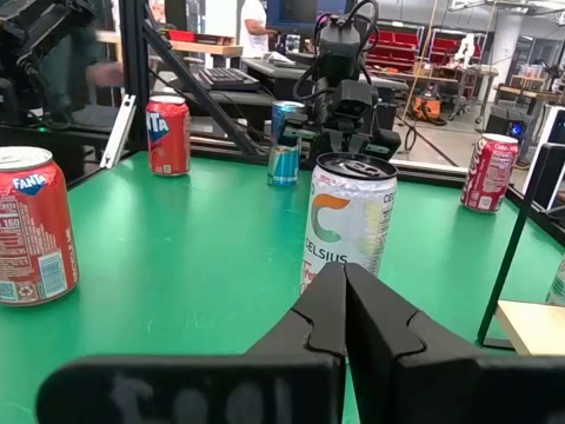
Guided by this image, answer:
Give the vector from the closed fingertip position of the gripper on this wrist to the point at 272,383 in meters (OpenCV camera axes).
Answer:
(-0.018, -0.004, -0.074)

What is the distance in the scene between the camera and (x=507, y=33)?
3523mm

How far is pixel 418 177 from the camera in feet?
2.470

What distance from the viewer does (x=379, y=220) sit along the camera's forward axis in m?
0.248

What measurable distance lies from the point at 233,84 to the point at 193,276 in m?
1.014

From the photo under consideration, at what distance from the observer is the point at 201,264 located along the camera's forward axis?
417mm

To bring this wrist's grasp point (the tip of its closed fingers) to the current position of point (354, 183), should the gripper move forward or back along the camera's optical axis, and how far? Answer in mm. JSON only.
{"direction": "forward", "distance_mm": 127}

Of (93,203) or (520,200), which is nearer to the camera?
(93,203)

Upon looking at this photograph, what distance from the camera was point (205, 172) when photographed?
27.18 inches

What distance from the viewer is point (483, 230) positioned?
565mm

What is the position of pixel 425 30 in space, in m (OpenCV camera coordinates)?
(1.400, -1.777, 3.645)

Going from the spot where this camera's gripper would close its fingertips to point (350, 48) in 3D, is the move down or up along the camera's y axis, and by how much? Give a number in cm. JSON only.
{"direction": "up", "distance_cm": 25.7}

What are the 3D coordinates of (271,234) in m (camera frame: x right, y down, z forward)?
(-0.013, 0.029, 0.493)

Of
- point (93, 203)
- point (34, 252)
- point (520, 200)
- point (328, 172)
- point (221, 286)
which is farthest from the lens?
point (520, 200)

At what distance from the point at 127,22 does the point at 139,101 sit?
13.6 cm

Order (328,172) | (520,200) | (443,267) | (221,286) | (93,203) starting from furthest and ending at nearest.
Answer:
(520,200)
(93,203)
(443,267)
(221,286)
(328,172)

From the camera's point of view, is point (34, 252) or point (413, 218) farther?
point (413, 218)

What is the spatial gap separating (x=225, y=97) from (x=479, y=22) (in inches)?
137.94

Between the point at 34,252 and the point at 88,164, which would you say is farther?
the point at 88,164

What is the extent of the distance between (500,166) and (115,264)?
1.845 feet

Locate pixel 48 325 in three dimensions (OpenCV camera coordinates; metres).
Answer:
(-0.190, 0.093, 0.320)

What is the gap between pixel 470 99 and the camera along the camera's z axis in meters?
3.702

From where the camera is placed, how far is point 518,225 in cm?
29.1

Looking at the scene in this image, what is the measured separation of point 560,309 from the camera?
308mm

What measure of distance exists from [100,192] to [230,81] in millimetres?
810

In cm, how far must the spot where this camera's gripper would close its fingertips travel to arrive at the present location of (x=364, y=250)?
15.0

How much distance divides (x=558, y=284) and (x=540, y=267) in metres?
0.147
